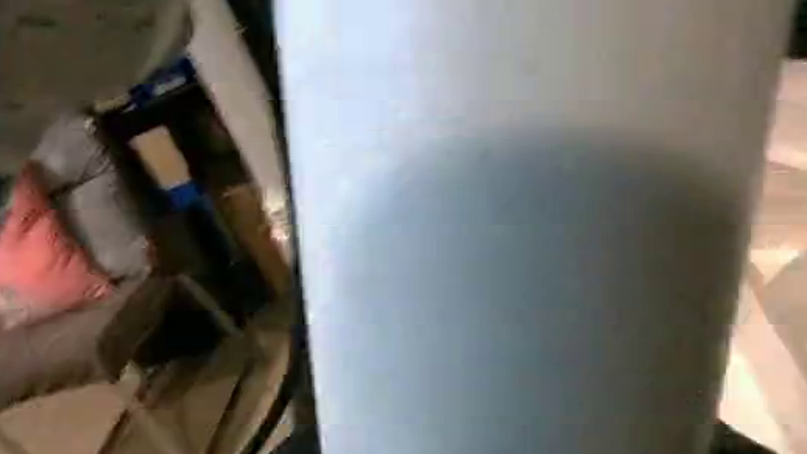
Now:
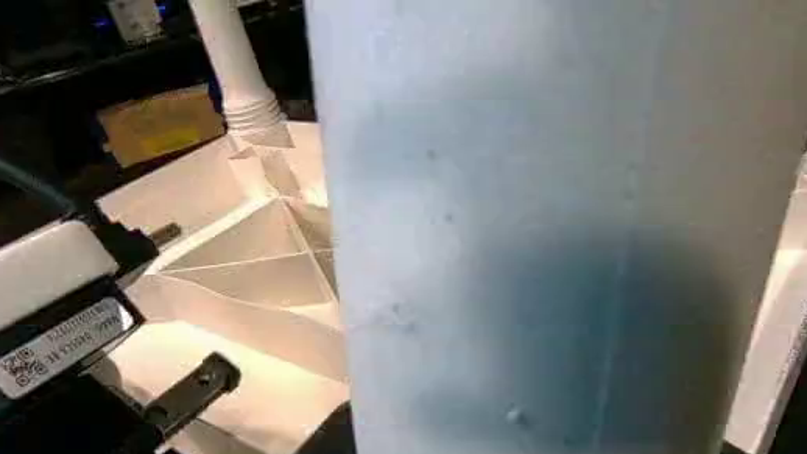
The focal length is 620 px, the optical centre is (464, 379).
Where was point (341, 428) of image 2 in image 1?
on the gripper
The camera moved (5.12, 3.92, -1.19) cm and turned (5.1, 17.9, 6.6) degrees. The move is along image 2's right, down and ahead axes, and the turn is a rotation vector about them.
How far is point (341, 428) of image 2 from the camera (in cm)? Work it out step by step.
Same point in image 1: it moves with the camera, so can't triangulate
Depth ≈ 8.8 cm
